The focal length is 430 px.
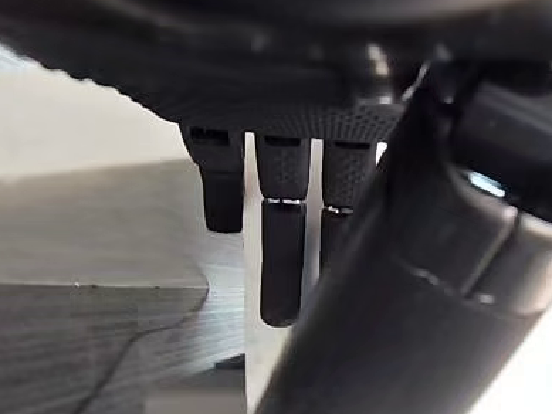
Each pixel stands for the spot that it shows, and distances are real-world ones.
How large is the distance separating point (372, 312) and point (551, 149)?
26 mm

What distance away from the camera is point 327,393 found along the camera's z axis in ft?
0.17

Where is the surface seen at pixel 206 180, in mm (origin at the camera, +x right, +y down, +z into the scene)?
(-20, -7, 137)

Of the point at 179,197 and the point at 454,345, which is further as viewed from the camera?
the point at 179,197

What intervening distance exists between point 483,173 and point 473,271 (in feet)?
0.03

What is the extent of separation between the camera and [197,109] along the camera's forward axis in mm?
77

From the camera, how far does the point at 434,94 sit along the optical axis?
0.05 meters

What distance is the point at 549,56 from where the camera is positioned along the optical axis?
4.1 cm

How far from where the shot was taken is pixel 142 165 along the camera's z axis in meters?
0.21

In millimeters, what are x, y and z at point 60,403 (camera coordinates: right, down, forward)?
(-422, 394, 924)

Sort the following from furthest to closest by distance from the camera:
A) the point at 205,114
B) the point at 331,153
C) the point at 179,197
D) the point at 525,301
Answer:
the point at 179,197 → the point at 331,153 → the point at 205,114 → the point at 525,301

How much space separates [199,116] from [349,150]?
0.04 m

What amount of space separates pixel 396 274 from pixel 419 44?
27 mm

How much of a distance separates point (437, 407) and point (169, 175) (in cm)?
18.8

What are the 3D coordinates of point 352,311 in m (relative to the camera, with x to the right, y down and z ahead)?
(0.009, 0.012, 0.049)

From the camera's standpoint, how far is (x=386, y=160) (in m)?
0.05

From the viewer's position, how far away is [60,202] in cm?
29.1

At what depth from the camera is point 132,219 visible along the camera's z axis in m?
0.33

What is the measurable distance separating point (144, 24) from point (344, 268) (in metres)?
0.04

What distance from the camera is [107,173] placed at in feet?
0.73

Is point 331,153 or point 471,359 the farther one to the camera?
point 331,153

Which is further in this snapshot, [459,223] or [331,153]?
[331,153]

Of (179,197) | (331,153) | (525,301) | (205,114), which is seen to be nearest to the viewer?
(525,301)
